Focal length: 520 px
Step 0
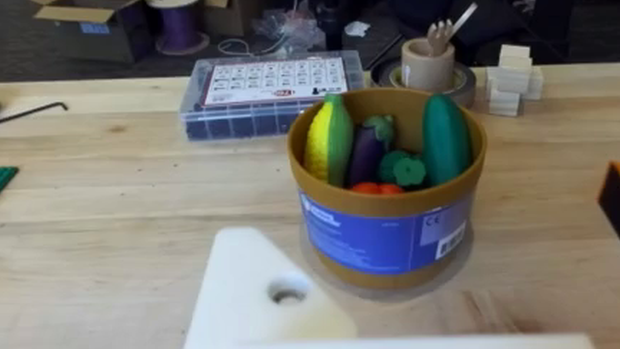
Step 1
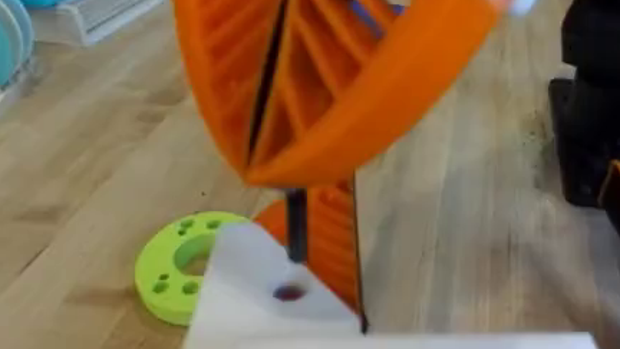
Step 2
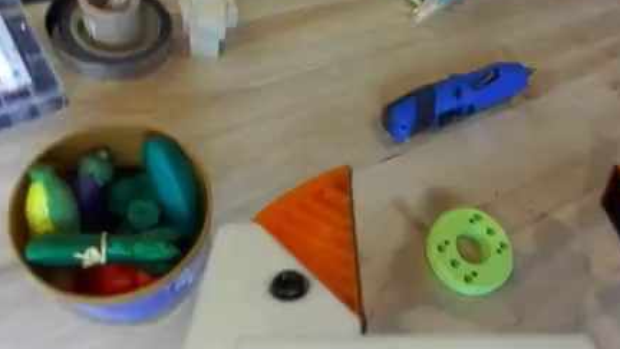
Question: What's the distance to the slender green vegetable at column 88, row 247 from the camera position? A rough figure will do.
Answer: approx. 40 cm

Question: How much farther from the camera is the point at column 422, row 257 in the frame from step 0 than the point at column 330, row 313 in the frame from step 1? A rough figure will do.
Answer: 25 cm

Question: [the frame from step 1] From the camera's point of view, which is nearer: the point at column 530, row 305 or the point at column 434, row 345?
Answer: the point at column 434, row 345

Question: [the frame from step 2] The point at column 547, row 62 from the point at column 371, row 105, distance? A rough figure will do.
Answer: approx. 28 cm

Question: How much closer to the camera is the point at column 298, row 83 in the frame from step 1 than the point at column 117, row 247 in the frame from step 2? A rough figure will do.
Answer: 30 cm

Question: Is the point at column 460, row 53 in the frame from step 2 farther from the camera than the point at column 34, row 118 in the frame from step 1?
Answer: yep

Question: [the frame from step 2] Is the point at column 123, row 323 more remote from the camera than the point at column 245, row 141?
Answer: nope

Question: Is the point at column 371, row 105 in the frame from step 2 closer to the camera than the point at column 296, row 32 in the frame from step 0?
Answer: yep

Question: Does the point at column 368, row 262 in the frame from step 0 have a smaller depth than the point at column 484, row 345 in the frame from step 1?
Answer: nope

